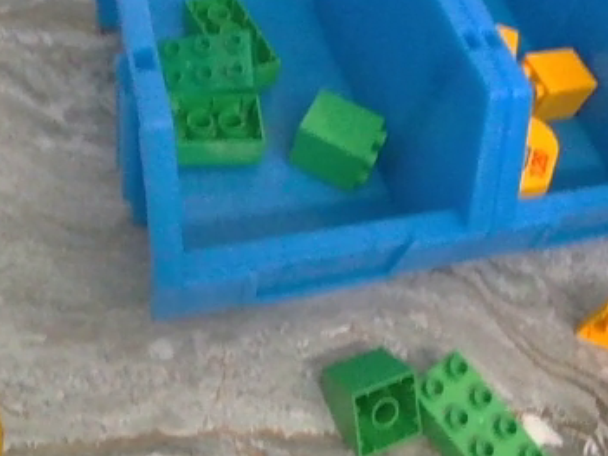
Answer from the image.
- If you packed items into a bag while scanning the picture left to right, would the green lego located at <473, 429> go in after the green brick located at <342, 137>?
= yes
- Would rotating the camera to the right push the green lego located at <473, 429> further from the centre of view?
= no
